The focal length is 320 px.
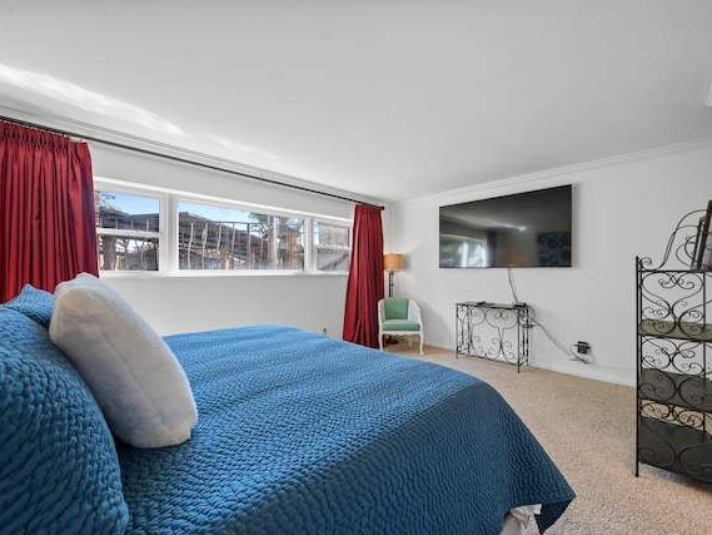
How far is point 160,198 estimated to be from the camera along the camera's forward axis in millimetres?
3077

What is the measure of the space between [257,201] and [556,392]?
3.56m

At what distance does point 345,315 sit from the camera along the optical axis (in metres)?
4.46

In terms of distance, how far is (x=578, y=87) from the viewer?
1.99 meters

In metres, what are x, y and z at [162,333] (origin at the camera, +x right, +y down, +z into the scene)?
(-1.77, 0.60, 2.93)

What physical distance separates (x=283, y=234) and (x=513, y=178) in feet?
9.43

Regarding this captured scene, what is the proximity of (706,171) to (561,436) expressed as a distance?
264cm

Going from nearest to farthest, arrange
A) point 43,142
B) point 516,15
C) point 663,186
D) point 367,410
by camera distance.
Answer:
point 367,410 → point 516,15 → point 43,142 → point 663,186

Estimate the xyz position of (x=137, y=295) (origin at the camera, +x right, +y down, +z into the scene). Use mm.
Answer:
(-1899, 240, 2789)

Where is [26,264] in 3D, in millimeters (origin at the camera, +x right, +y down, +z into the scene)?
(-2255, -16, 2206)

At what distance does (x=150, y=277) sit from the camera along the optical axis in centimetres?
289

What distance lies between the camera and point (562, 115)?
2358mm

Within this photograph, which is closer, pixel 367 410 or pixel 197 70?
pixel 367 410

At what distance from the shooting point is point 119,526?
1.59ft

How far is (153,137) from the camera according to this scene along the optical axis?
2.69m

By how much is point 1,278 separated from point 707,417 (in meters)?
4.99

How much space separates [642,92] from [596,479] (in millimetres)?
2348

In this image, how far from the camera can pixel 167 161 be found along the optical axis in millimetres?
2967

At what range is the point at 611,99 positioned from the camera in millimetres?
2141

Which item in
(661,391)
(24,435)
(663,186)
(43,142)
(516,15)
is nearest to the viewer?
(24,435)

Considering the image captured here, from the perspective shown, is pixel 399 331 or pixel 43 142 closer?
pixel 43 142

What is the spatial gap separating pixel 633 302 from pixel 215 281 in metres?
4.09

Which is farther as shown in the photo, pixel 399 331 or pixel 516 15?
pixel 399 331
